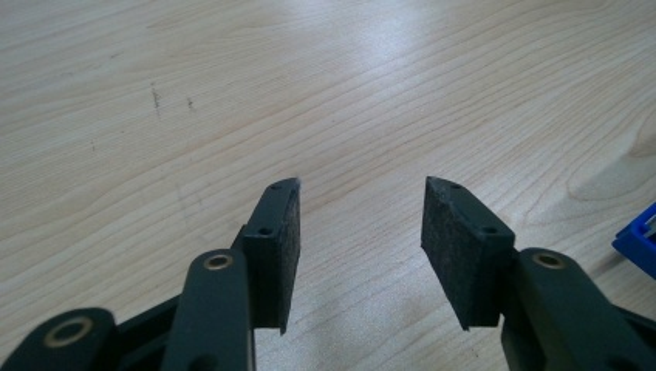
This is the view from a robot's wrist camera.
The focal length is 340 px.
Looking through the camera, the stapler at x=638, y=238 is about 105mm away.
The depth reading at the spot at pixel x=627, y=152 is 165mm.
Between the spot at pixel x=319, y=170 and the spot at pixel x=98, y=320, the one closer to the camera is the spot at pixel x=98, y=320.
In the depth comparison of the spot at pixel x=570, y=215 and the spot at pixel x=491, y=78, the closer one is the spot at pixel x=570, y=215.
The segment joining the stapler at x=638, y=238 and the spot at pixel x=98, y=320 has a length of 145mm.
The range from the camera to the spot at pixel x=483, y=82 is 203mm.
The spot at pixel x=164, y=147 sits 199mm from the camera.
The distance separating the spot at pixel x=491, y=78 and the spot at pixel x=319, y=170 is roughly 123mm.
